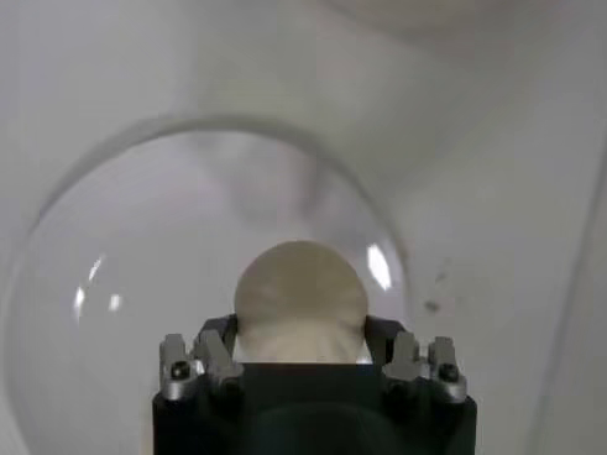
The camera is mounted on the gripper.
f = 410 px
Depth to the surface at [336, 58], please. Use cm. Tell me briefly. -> About 35.9 cm.
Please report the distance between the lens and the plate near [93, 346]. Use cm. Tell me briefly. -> It's about 30.8 cm away.
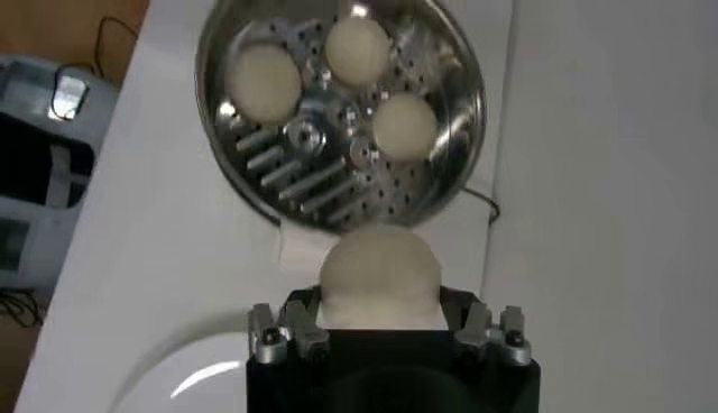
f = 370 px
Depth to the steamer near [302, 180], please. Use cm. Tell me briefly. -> About 40.6 cm.
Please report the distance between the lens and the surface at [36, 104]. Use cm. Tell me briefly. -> It's about 96.8 cm away.
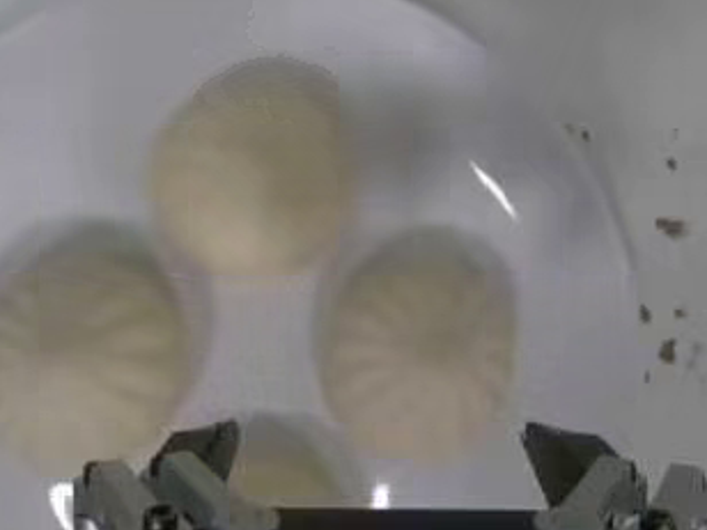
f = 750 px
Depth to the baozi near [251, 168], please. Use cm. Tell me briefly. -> About 30.3 cm.
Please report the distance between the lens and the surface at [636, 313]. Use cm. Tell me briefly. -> It's about 31.9 cm away.
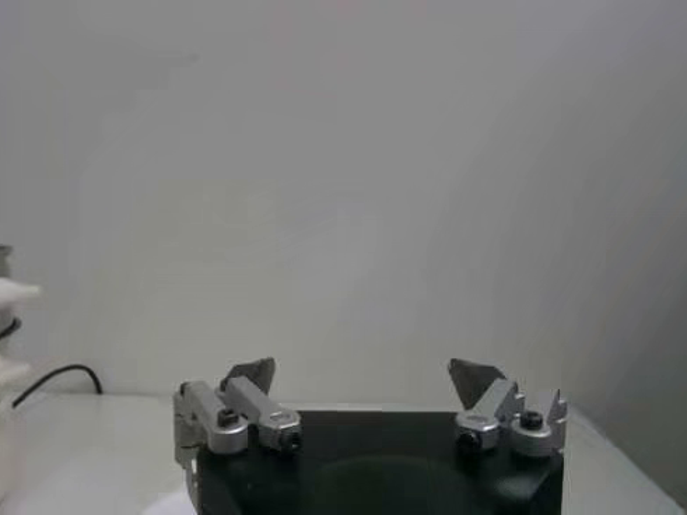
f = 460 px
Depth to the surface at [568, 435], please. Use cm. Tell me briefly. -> About 50.1 cm.
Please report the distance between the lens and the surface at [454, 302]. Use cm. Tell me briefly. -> It's about 60.5 cm away.
